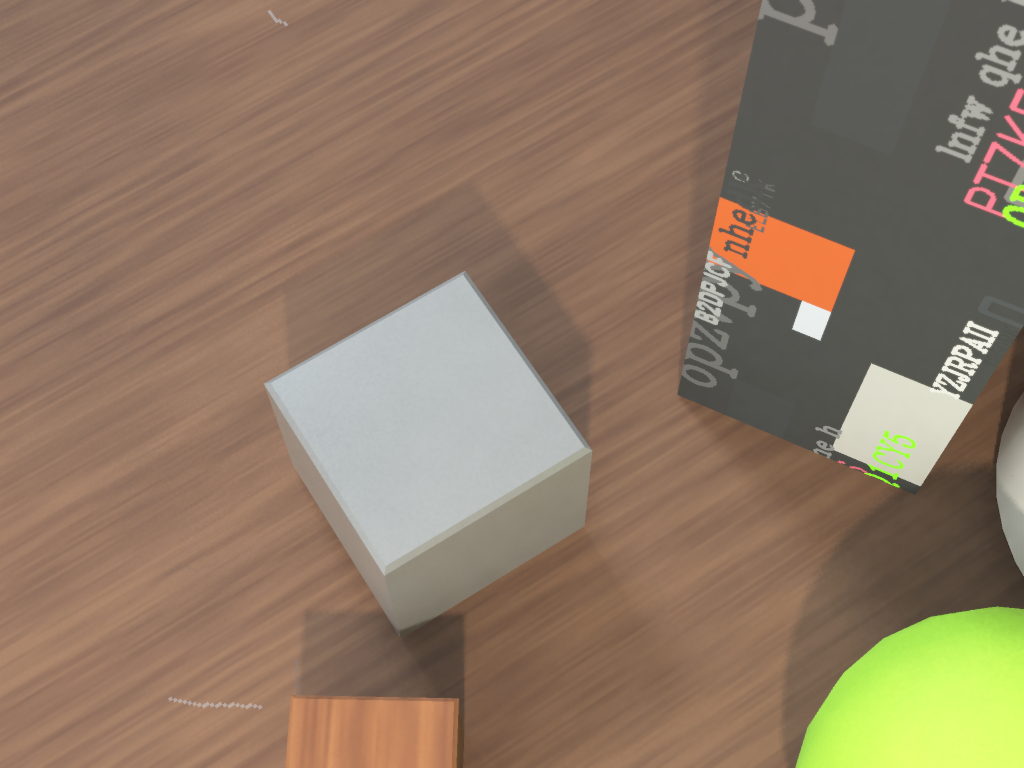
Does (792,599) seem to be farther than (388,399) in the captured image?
Yes

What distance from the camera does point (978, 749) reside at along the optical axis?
26.3cm

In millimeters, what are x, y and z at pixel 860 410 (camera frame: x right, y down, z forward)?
(72, 5, 331)

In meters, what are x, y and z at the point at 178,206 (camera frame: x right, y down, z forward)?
(-0.080, -0.043, 0.386)

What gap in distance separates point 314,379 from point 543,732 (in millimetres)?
88

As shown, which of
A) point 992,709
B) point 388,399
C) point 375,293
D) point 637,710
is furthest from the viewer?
point 375,293

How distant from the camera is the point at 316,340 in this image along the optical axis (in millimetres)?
372

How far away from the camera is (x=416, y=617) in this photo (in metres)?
0.335

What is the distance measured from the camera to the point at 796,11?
0.764ft

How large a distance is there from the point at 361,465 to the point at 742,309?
8.0 centimetres

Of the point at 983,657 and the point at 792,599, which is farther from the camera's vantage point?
the point at 792,599

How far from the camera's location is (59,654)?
13.46 inches

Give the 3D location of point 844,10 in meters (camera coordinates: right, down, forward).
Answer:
(0.047, -0.053, 0.228)

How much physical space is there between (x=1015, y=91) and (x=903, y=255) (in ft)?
0.171

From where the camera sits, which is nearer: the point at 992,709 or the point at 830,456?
the point at 992,709

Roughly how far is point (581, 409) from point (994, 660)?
119 mm

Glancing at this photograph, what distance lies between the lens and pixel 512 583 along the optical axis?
1.140 ft

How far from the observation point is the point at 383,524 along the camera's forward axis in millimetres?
304

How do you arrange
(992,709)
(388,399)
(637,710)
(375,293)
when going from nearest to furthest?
1. (992,709)
2. (388,399)
3. (637,710)
4. (375,293)

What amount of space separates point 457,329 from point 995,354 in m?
0.103

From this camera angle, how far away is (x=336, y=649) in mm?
342

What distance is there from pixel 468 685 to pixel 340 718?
0.137 ft

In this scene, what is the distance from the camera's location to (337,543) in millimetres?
351
